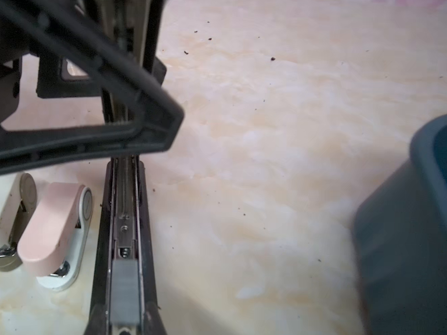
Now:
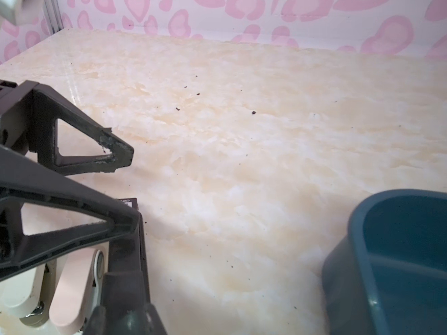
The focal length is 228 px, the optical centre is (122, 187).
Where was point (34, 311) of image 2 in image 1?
[4, 252]
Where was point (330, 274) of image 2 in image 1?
[368, 219]
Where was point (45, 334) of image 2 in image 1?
[17, 280]
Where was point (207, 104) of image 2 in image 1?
[220, 50]
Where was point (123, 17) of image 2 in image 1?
out of view
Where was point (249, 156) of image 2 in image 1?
[266, 102]
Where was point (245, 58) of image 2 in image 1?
[265, 6]
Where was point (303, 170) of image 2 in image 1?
[330, 118]
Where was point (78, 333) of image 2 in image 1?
[55, 276]
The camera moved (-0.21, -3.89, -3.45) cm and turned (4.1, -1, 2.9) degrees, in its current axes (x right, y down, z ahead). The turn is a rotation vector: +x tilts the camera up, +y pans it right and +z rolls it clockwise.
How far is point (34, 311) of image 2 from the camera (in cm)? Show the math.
Match in image 1: (4, 252)
Lens distortion: small, but non-square pixels can throw off triangulation
Depth by eye ~ 18.6 cm
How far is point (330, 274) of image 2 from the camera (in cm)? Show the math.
Match in image 1: (368, 219)
Lens distortion: small, but non-square pixels can throw off triangulation
Depth by eye ~ 16.4 cm
